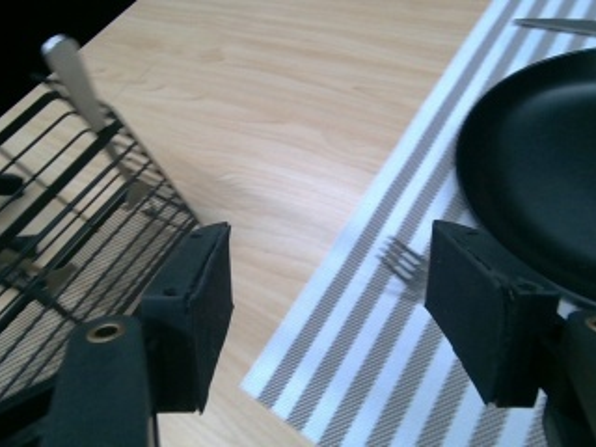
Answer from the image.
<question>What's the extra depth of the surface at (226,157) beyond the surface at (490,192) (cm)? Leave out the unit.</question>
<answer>10.2</answer>
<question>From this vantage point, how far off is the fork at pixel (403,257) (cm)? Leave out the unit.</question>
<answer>27.5</answer>
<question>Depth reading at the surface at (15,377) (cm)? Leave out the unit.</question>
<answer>28.4</answer>
